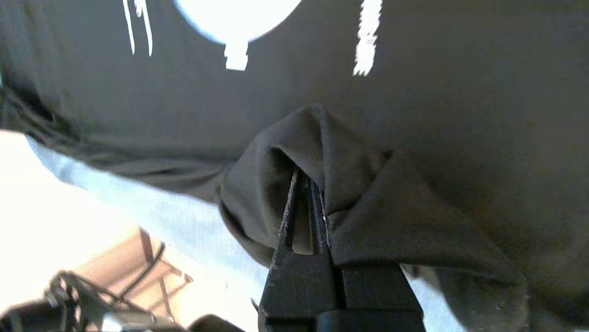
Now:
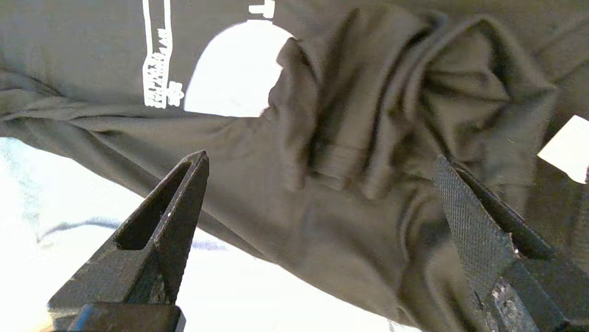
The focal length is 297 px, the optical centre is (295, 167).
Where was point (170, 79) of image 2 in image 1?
out of view
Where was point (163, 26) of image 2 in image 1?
out of view
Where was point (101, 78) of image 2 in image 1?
out of view
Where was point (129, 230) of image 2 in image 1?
on the gripper
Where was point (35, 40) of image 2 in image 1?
out of view
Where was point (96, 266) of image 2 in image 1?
on the gripper
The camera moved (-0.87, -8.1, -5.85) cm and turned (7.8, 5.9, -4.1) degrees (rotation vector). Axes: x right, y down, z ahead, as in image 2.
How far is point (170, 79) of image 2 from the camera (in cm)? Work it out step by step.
In image 1: out of view, so can't triangulate
Depth by eye ≈ 26.8 cm
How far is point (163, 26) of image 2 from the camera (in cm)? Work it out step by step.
In image 1: out of view, so can't triangulate
Depth by eye ≈ 26.2 cm
